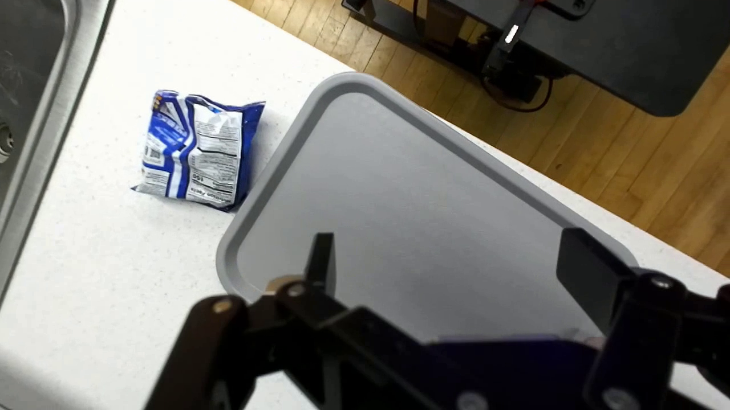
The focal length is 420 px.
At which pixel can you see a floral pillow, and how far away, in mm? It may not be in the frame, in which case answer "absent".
absent
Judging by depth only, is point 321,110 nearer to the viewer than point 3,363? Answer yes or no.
yes
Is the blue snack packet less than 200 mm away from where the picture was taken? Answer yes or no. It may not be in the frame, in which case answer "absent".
no
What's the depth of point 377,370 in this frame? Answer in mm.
Point 377,370 sits about 80 mm away.
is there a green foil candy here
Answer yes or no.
no
